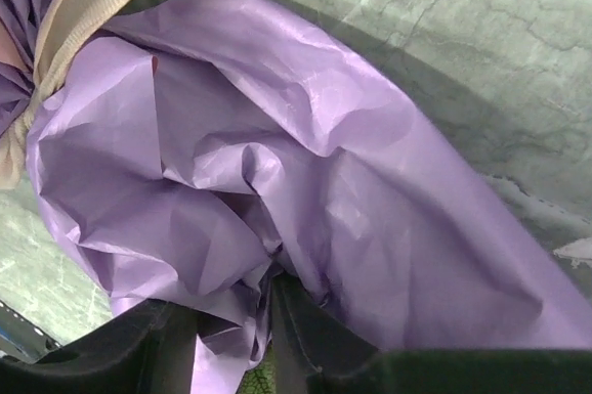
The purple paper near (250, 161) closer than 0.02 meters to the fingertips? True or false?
false
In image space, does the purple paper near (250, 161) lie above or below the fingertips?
above
